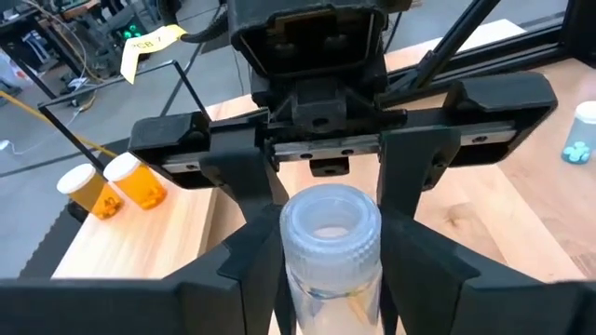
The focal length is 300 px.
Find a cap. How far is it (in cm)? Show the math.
Position in the image: (328, 283)
Edge pixels: (330, 184), (330, 289)
Span in the image = 289 - 184 = 105 px
Real span ≈ 3.3 cm
Depth = focal length · real span / span in the image = 300 · 3.3 / 105 = 9.4 cm
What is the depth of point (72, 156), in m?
2.70
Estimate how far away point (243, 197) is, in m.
0.13
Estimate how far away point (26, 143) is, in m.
3.26
